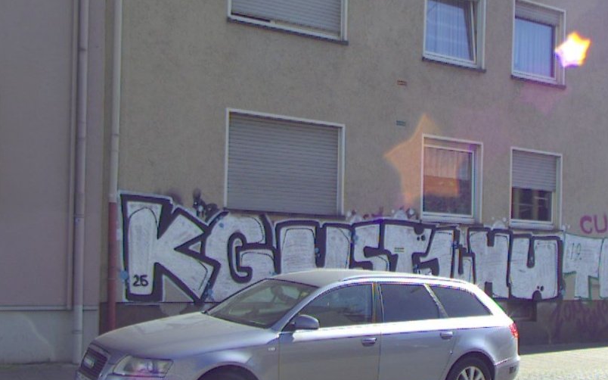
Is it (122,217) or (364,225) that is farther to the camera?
(364,225)

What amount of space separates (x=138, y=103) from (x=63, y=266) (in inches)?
95.9

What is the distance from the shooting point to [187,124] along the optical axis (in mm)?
11045

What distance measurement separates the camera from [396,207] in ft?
42.2

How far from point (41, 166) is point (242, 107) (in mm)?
3087

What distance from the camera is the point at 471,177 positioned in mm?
13858

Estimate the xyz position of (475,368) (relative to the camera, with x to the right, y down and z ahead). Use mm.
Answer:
(1825, 1817, 7750)

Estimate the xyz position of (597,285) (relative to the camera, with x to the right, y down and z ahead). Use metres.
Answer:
(6.09, 1.90, 15.25)

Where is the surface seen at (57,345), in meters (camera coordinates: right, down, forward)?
(-3.31, 2.00, 9.91)

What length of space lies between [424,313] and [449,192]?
767 centimetres

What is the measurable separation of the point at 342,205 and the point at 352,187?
0.36m

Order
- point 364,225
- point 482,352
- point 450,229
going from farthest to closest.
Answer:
1. point 450,229
2. point 364,225
3. point 482,352

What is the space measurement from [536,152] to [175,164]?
7.46 meters

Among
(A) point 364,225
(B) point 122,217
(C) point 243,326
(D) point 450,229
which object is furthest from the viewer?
(D) point 450,229

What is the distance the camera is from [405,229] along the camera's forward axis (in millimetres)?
12859

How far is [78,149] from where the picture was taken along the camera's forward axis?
33.1ft

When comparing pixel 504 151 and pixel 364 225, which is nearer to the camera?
pixel 364 225

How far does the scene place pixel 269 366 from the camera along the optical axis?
21.5 ft

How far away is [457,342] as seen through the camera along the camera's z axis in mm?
7604

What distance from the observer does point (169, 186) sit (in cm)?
1093

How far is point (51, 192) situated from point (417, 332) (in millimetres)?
5331

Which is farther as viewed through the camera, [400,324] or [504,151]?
[504,151]

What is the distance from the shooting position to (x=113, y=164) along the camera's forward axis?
411 inches
